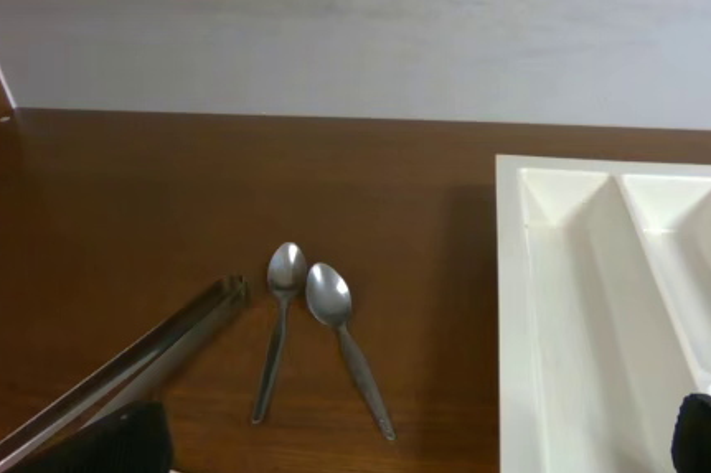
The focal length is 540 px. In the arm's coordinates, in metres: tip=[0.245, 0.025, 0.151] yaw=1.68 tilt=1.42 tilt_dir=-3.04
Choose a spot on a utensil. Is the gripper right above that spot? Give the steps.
Utensil: at (327, 285)
Spot straight below the gripper: below the image
Error right in the image: about -0.062 m
Error up in the image: about 0.209 m
Image right, in the arm's axes = (cos(yaw), sin(yaw)) = (cos(1.68), sin(1.68)) = (-0.109, 0.994)
Image up, in the arm's axes = (-sin(yaw), cos(yaw)) = (-0.994, -0.109)
Move = error right * image right + error up * image up = -0.062 * (-0.109, 0.994) + 0.209 * (-0.994, -0.109) = (-0.201, -0.084) m
Target = tip + move = (0.245, 0.025) + (-0.201, -0.084) = (0.044, -0.059) m
Length of the move = sqrt((-0.201)^2 + (-0.084)^2) = 0.218 m
Lined up (within 0.02 m)? 0.218 >= 0.02, so no
